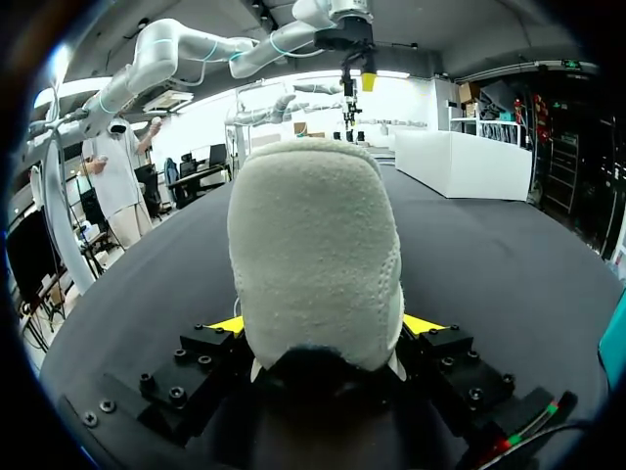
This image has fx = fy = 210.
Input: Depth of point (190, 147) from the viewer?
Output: 13.3 feet
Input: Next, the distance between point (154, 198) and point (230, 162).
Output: 8.8 feet
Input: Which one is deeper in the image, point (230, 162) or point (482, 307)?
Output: point (230, 162)
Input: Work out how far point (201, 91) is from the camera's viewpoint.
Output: 10.9 feet
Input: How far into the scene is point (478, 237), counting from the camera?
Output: 0.7 feet
